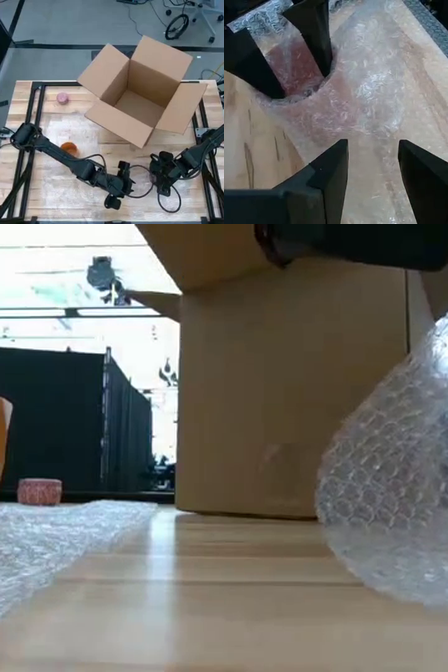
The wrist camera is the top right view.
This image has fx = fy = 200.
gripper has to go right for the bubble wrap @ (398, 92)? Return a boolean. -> True
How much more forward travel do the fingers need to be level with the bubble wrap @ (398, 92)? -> 180 mm
